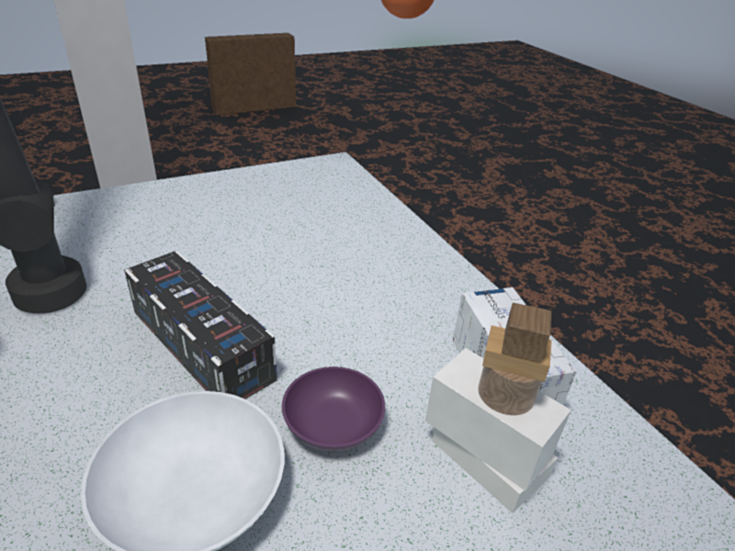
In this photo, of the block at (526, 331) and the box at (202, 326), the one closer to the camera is the block.
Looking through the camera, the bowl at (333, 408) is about 56.0 centimetres away.
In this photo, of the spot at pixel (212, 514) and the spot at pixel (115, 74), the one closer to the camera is the spot at pixel (212, 514).
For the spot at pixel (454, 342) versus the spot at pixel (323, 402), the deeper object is the spot at pixel (454, 342).
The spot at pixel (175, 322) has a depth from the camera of 56.2 centimetres.
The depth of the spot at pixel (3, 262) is 73.5 centimetres.
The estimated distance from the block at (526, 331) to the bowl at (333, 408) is 23.3 centimetres.
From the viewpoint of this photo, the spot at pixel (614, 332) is 203.4 centimetres away.
